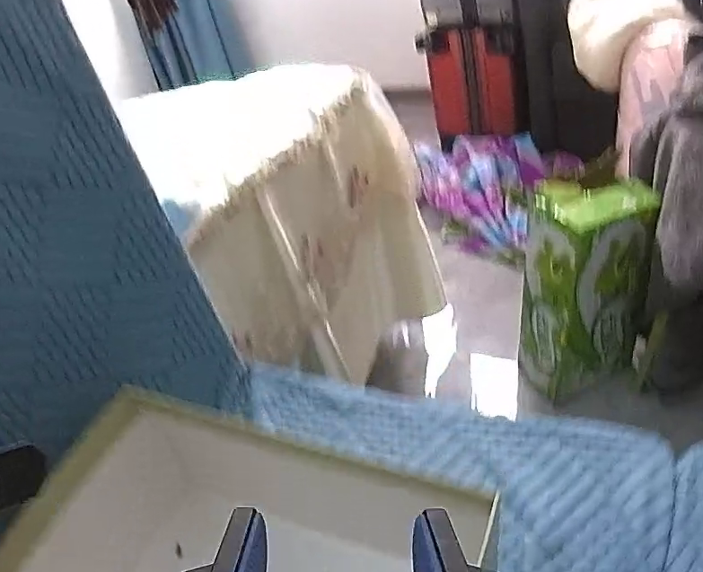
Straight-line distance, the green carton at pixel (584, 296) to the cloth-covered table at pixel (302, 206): 43 centimetres.
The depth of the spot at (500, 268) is 122 centimetres.
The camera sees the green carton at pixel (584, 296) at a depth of 76 centimetres.
